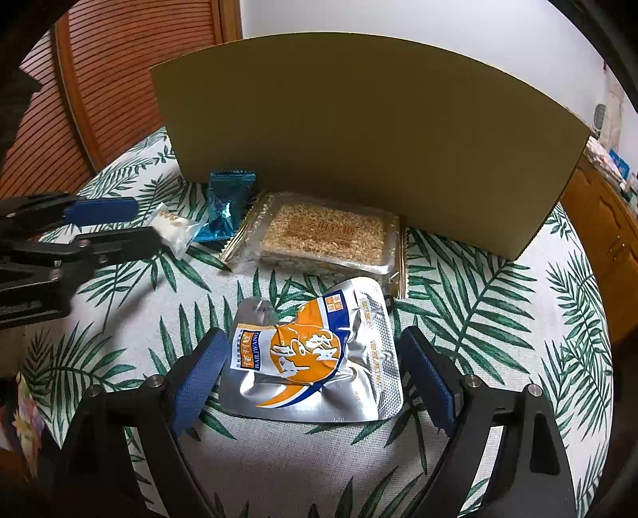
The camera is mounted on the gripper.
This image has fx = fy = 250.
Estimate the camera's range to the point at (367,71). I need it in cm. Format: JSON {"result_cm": 9.2}
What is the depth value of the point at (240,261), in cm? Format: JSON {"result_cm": 14.6}
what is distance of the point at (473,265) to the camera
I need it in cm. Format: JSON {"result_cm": 14.4}
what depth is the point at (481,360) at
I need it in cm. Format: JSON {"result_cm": 10.5}
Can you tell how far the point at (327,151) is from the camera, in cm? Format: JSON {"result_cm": 14.0}
